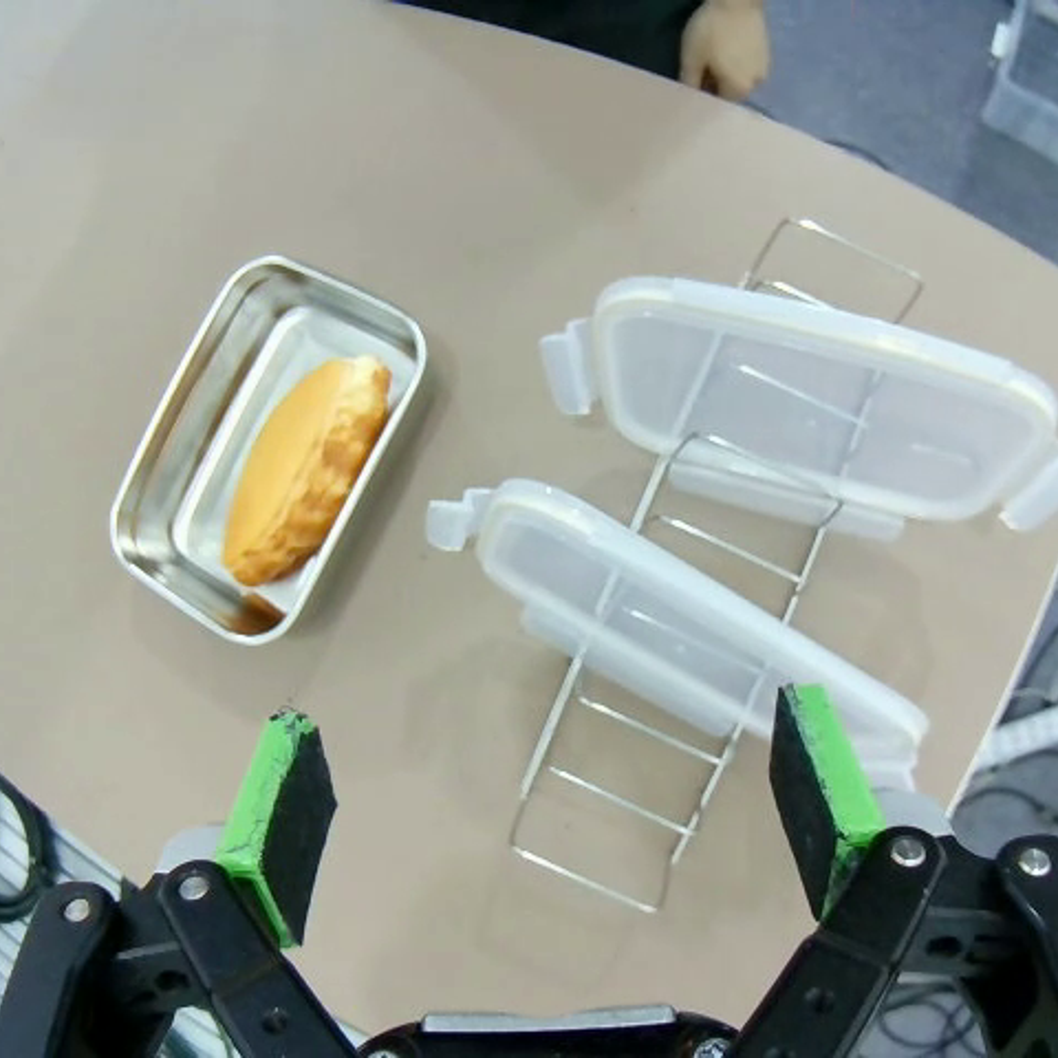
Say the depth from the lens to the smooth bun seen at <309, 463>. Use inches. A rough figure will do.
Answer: 16 inches, roughly.
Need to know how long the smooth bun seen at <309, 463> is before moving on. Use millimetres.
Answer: It measures roughly 139 millimetres.
